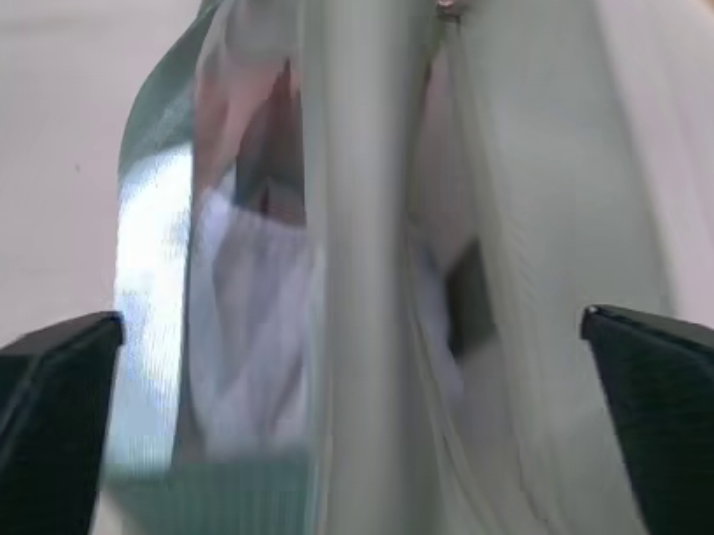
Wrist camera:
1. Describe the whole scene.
A pale grey-green pouch with a clear, shiny section lies open on a light surface, with whitish and dark items visible inside. A dark gripper finger reaches in from each side of the view. The image is blurry, so the contents are hard to identify.
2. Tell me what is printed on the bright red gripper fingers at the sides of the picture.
The gripper fingers at the sides are black, not bright red, and no printing can be seen on them.
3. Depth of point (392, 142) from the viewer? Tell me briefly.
Roughly 109 mm from the viewpoint.
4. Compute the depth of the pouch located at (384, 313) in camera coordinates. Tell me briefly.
98 mm, roughly.
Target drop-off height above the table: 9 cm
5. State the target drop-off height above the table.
The target drop-off height is 9 cm above the table.
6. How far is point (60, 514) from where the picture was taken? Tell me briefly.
71 mm, roughly.
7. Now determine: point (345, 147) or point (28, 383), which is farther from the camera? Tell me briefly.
Point (345, 147).
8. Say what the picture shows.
A blurry close-up shows an open, pale grey-green pouch with a see-through section and some items inside, between two dark gripper fingers.
